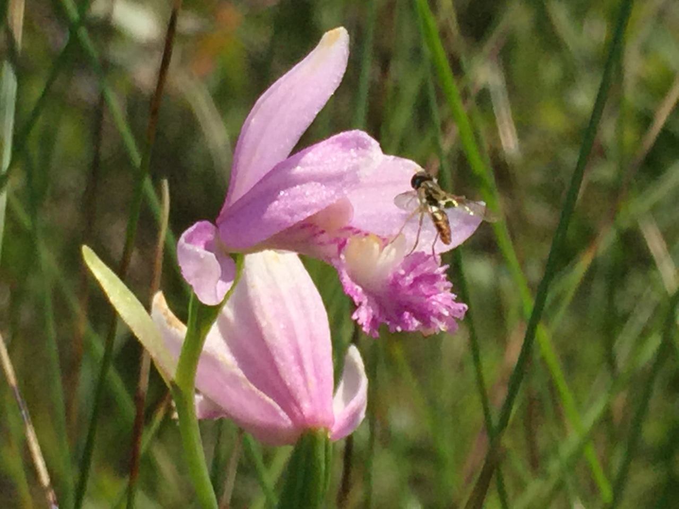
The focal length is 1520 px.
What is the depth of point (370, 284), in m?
0.143
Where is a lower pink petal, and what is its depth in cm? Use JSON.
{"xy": [349, 396], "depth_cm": 15.4}
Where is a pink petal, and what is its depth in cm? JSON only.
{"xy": [280, 338], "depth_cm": 14.9}
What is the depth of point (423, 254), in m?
0.144
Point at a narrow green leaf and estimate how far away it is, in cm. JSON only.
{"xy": [131, 314], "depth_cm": 14.3}
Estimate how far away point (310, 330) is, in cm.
15.0
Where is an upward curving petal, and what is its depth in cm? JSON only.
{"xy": [287, 113], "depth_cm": 14.5}
